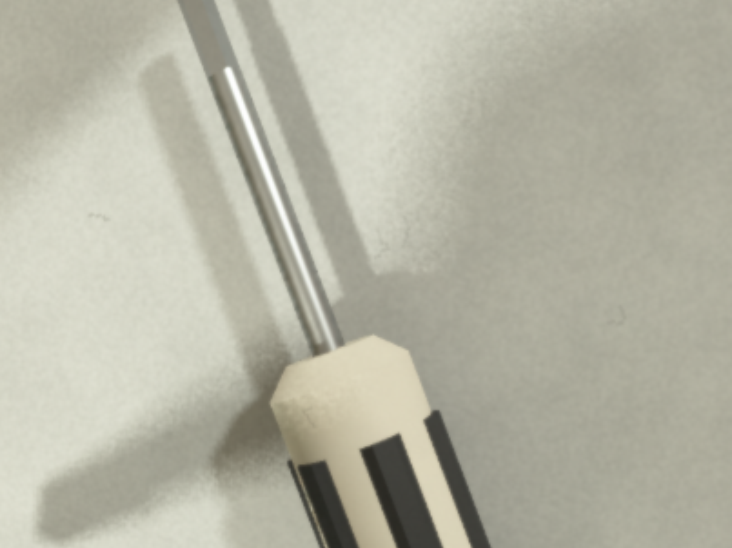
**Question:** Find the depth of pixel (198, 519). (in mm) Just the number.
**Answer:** 112

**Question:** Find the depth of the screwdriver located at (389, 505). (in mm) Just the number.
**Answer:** 92

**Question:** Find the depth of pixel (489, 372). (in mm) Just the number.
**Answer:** 107

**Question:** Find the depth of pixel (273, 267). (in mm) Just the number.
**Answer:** 110

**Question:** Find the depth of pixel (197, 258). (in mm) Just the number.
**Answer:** 111

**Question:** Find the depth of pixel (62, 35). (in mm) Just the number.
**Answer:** 113

